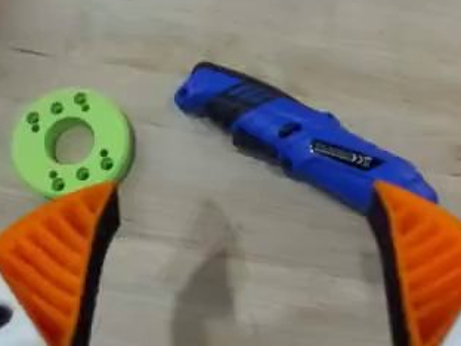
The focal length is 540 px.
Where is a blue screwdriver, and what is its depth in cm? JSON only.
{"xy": [303, 145], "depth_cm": 38.4}
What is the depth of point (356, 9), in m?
0.438
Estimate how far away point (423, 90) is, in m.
0.429
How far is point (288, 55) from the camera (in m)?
0.435
